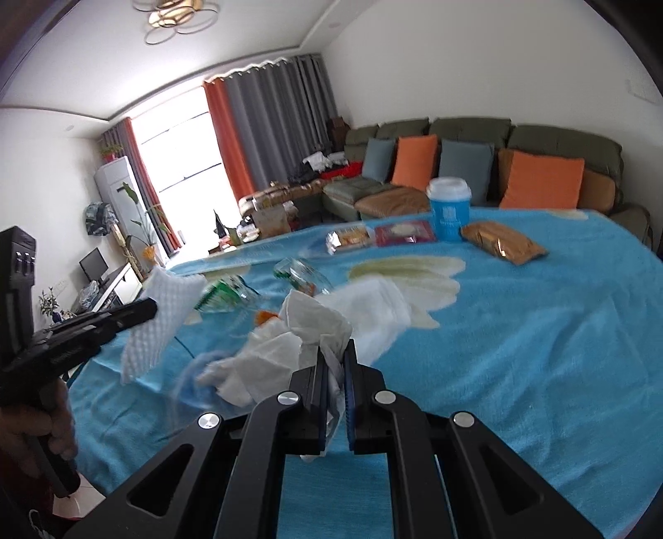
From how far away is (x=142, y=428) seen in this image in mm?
160

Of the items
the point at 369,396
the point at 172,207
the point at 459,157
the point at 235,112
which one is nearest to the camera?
the point at 369,396

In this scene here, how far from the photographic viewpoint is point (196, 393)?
19.2 centimetres

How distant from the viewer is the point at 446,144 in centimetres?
132.4

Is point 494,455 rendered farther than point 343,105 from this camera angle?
No

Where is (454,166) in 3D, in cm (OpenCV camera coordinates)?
(74.0, -74.6, 130.3)

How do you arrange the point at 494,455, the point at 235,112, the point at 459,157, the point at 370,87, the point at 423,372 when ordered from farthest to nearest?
the point at 235,112
the point at 370,87
the point at 459,157
the point at 423,372
the point at 494,455

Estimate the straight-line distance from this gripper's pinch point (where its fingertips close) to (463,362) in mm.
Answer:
102

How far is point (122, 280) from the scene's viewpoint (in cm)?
209.0

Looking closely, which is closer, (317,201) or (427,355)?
(427,355)

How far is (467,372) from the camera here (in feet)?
0.51

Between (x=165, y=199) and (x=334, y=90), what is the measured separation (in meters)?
3.11

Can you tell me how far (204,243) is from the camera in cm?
334.0

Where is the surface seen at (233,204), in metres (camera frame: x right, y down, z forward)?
(-1.559, -1.307, 3.630)

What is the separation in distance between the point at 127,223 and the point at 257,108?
8.042 ft

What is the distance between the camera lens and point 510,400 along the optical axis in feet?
0.41

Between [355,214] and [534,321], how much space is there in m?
1.75

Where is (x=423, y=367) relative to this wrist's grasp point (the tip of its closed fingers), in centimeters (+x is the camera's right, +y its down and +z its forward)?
(6.4, 2.2, 4.2)

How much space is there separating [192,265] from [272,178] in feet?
11.62

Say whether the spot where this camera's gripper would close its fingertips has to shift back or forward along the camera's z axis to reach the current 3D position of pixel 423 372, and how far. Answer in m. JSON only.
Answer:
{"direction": "forward", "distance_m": 0.038}

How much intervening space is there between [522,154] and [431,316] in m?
1.29

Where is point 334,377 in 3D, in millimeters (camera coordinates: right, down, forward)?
(1, 36, 99)

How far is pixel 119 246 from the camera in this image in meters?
2.46

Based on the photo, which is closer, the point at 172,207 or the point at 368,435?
the point at 368,435

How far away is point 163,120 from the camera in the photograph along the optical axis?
2.57 metres

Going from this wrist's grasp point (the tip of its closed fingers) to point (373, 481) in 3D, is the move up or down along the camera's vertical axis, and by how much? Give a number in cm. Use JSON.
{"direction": "down", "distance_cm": 7.3}

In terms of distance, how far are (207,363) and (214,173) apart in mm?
4022
